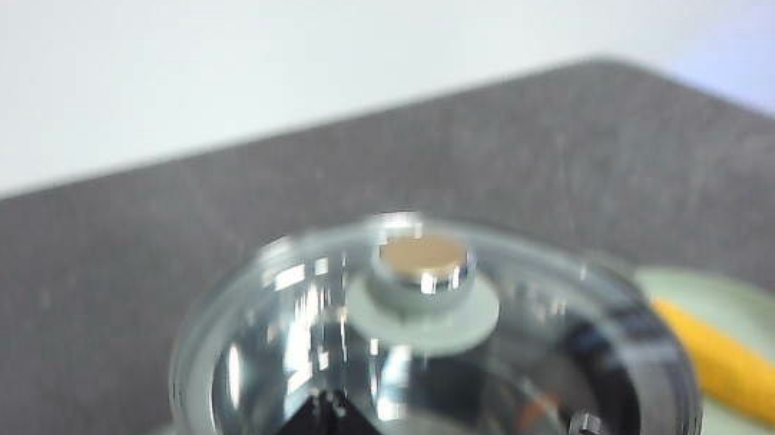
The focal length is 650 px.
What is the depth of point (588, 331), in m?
0.342
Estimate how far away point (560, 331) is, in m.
0.349
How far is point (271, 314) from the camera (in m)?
0.376
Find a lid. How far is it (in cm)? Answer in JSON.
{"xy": [446, 336], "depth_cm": 27.9}
